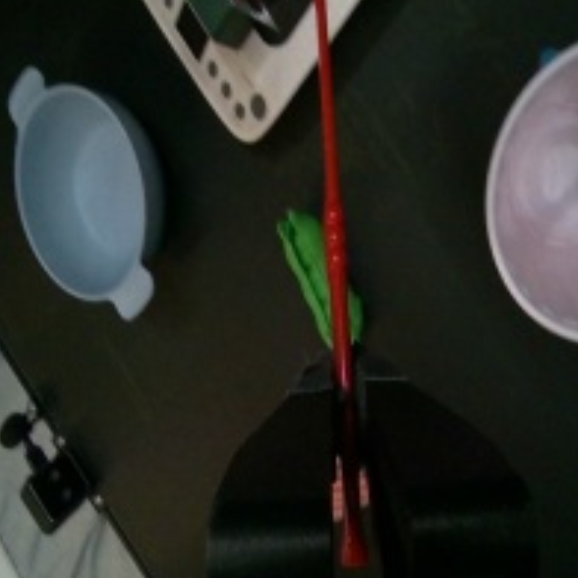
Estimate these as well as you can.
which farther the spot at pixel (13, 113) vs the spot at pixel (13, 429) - The spot at pixel (13, 429).
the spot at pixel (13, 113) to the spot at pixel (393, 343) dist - 328 mm.
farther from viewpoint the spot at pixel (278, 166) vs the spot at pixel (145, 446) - The spot at pixel (145, 446).
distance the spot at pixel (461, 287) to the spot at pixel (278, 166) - 151 mm.
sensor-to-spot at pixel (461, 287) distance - 321 mm.
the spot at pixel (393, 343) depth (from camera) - 345 mm.
